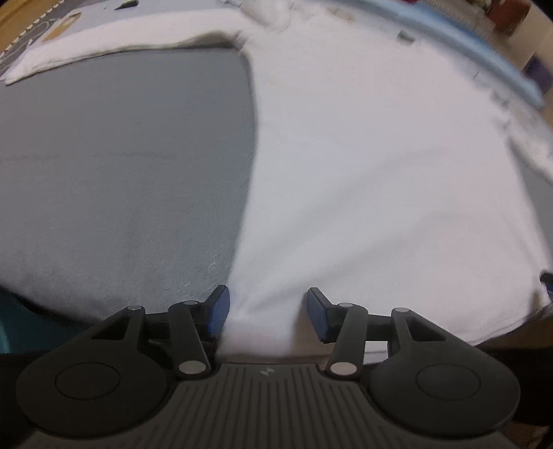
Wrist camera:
By my estimate, the spot at (414, 360) is 58 millimeters from the camera.
The direct distance between the spot at (398, 131) and the spot at (290, 417) works out to 261 millimeters.
Measured from the camera, the spot at (398, 131) sits behind the spot at (275, 228) by 55 millimeters.
Relative to the camera, the spot at (386, 235) sits at a depth of 178 millimeters.
The nearer to the camera, of the spot at (247, 353) and the spot at (290, 417), is the spot at (290, 417).
